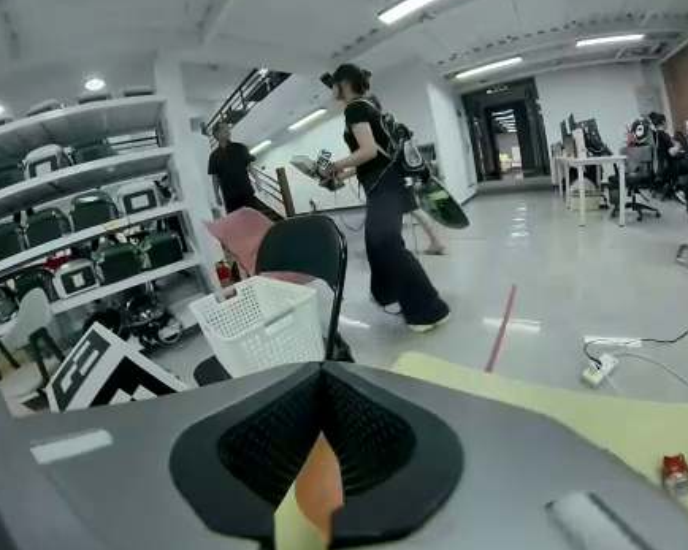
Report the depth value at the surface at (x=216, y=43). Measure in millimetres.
1649 millimetres
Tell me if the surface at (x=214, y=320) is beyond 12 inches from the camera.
yes
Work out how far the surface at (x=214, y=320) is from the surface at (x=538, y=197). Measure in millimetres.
5441 millimetres
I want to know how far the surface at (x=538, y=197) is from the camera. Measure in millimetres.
3829 millimetres
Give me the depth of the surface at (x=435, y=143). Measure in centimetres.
355.7 centimetres
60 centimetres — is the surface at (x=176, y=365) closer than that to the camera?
no
